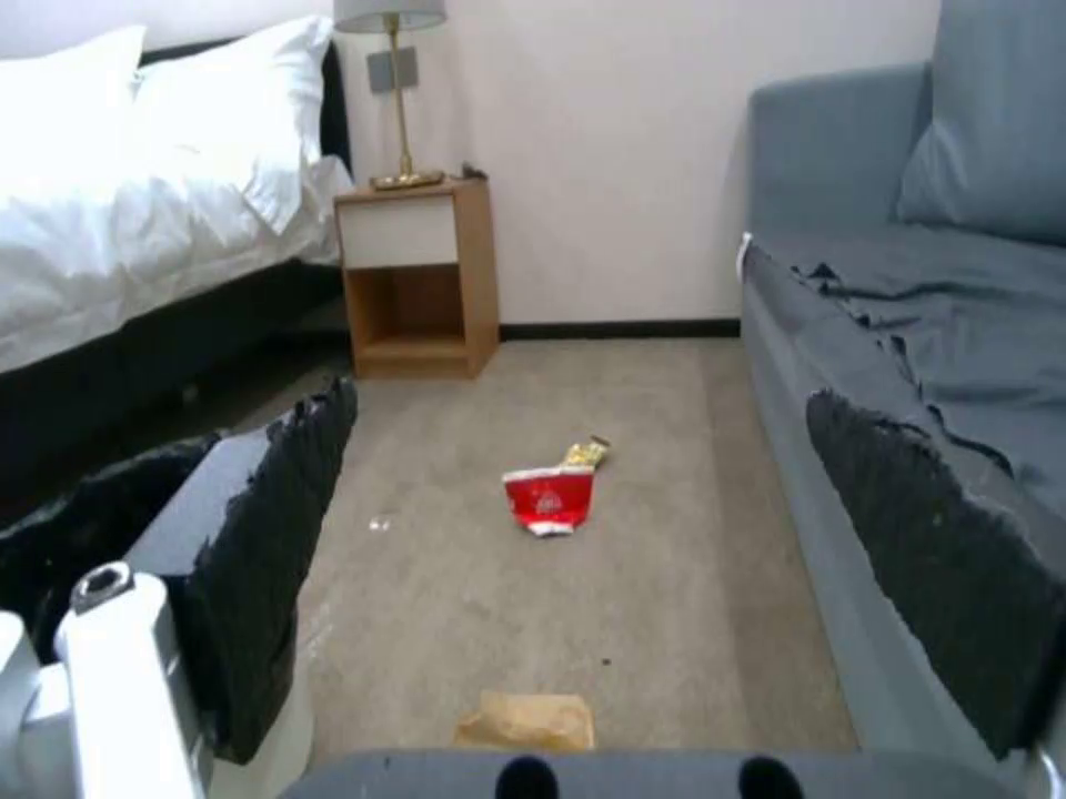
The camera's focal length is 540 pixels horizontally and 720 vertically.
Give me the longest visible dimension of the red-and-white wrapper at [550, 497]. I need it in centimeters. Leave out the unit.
15.4

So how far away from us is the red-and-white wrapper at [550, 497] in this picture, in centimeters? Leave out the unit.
101.2

